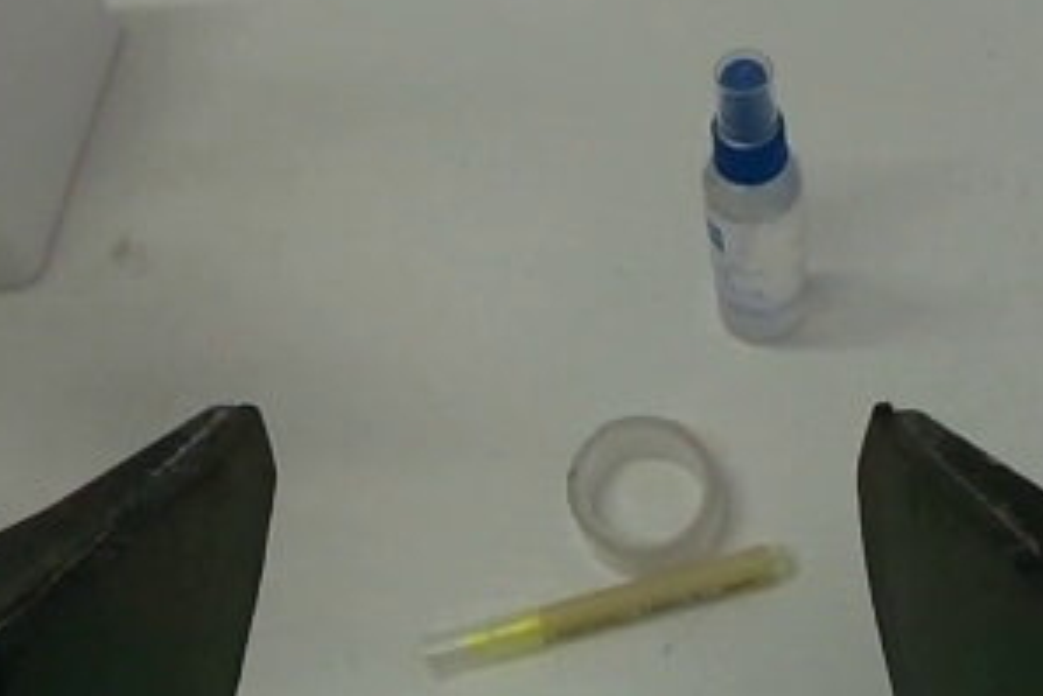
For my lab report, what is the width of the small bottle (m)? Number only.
0.029
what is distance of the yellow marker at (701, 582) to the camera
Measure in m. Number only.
0.438
